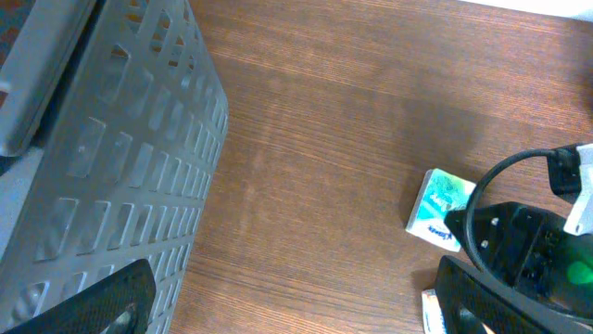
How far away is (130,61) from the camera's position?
14.7 centimetres

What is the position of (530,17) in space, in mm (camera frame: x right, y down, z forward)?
(297, -191, 379)

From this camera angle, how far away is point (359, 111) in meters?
0.37

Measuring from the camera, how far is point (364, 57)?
385 millimetres

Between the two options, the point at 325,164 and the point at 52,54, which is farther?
the point at 325,164

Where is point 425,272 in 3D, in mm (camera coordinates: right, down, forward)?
(142, 116, 331)

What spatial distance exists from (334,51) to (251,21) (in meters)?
0.12

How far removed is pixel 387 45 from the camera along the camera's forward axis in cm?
38.6

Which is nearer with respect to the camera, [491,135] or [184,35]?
[184,35]

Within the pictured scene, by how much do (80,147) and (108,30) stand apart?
0.170 feet

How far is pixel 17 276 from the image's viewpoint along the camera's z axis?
0.11 metres

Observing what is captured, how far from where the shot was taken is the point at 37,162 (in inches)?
4.26

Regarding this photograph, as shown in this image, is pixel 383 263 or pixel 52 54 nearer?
pixel 52 54

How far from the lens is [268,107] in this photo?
0.38 meters

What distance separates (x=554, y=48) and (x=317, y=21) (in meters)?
0.30

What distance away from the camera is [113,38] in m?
0.13

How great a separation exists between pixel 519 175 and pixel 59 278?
1.379 feet
